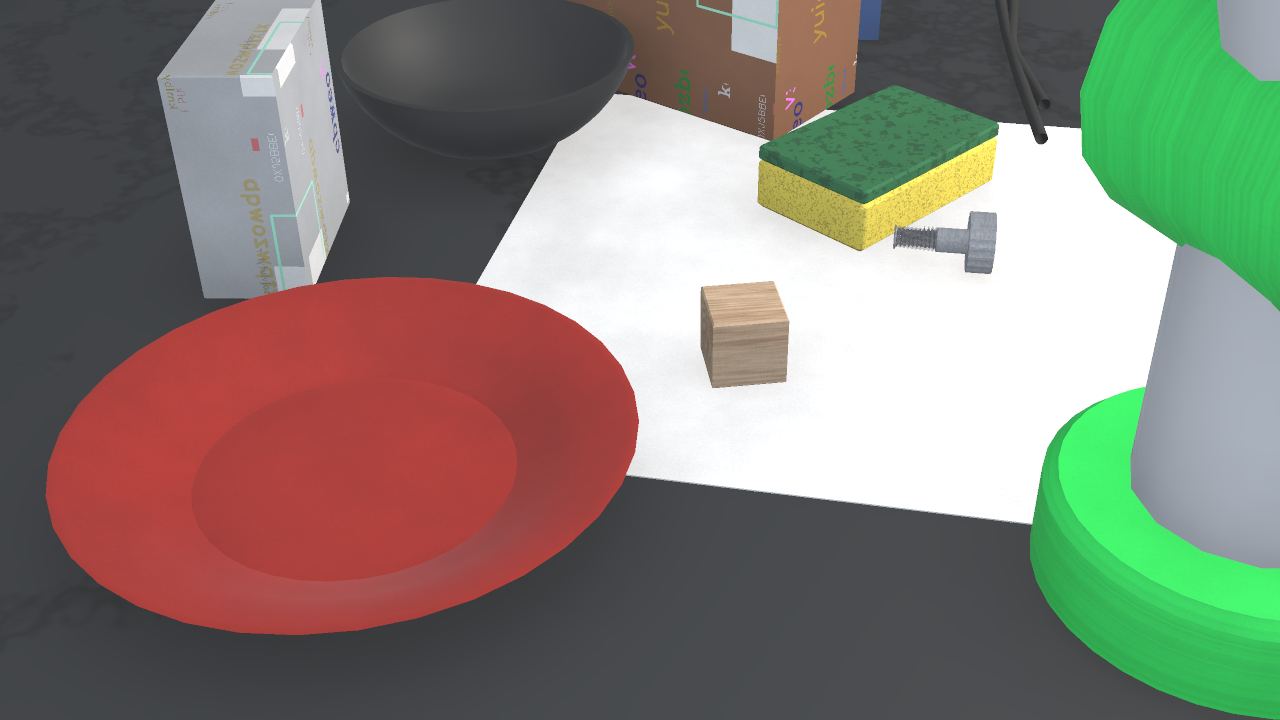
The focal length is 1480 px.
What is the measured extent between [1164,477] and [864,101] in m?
0.294

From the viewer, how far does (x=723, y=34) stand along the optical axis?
0.670 metres

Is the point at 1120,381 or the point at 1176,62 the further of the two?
the point at 1120,381

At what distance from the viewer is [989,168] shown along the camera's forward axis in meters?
0.637

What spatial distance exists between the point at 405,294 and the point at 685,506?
0.141m

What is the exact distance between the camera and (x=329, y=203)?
60.3 centimetres

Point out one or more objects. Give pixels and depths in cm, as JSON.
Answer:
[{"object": "plate", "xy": [342, 455], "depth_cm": 48.5}, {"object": "bolt", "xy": [957, 240], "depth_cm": 57.4}]

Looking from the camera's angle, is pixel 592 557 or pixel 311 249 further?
pixel 311 249

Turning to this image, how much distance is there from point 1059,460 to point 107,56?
0.566 metres

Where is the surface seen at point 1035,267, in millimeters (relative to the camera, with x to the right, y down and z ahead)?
(157, -37, 585)

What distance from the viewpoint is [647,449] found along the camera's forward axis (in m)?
0.492

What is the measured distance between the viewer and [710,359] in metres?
0.518

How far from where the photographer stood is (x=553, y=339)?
515 mm

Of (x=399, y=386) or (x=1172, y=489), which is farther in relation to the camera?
(x=399, y=386)

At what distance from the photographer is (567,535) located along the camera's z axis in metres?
0.424

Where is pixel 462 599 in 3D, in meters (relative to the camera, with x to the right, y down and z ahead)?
(-0.048, 0.065, 0.403)

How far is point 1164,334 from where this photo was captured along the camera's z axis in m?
0.389

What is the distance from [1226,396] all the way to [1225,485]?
2.6 centimetres
